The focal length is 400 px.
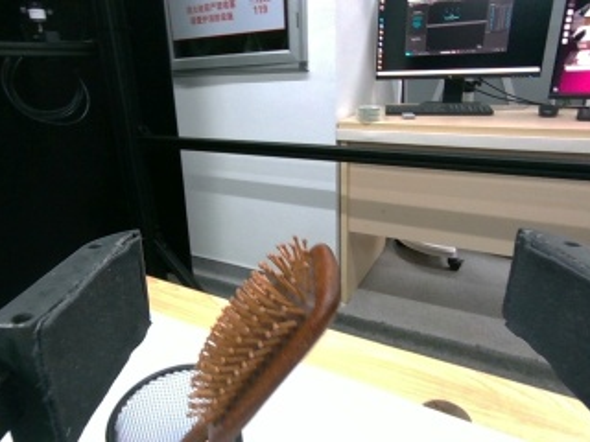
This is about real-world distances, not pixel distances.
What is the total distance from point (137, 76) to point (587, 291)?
158.3cm

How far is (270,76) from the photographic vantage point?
143.1 centimetres

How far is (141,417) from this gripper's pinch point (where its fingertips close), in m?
0.243

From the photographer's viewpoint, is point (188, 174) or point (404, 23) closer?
point (404, 23)

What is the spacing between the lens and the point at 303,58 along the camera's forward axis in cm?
134.4

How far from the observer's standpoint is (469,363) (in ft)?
4.335

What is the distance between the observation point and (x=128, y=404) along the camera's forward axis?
276 mm

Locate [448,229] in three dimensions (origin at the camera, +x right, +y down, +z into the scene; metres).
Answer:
(0.526, 0.028, 1.376)

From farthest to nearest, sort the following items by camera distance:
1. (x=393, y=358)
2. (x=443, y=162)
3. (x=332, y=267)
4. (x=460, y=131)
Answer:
(x=460, y=131), (x=443, y=162), (x=393, y=358), (x=332, y=267)

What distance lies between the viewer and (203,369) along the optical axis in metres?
0.229

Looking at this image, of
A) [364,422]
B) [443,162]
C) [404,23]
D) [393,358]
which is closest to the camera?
[364,422]

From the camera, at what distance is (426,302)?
1.645m

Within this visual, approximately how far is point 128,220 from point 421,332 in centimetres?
121.0

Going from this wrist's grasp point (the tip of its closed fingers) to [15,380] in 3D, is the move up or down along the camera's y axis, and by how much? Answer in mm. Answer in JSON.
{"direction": "down", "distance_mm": 18}

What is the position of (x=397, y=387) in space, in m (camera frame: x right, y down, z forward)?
(0.110, 0.180, 0.431)

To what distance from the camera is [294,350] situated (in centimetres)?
19.5

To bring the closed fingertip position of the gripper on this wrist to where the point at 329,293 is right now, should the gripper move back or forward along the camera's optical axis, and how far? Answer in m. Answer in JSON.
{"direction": "forward", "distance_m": 0.084}

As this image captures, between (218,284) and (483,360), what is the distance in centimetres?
113.1

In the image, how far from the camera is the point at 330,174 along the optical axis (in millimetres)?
1467

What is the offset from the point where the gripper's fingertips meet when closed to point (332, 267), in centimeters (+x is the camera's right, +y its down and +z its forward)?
(1.3, 1.9, 10.3)

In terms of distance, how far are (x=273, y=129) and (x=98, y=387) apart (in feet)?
4.809

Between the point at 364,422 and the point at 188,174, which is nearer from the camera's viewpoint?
the point at 364,422

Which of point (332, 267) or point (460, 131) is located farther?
point (460, 131)

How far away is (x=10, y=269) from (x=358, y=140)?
1242 millimetres

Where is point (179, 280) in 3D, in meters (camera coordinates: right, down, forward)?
(-0.463, 0.240, 1.603)

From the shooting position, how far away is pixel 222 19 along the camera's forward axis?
1435 mm

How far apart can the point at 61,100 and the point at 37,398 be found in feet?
5.182
